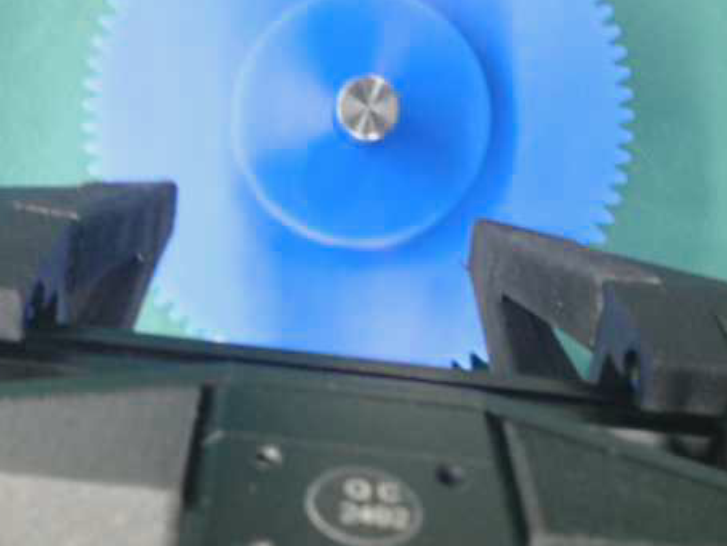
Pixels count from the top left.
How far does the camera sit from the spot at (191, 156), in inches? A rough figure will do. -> Around 9 inches
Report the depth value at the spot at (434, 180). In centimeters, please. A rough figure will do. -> Around 24 centimeters
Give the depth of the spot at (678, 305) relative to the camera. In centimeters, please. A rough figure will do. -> Around 13 centimeters
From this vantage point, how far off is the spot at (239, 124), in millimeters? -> Around 240 millimeters
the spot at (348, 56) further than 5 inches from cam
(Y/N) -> Y
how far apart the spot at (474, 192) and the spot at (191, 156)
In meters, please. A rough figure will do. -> Around 0.07 meters
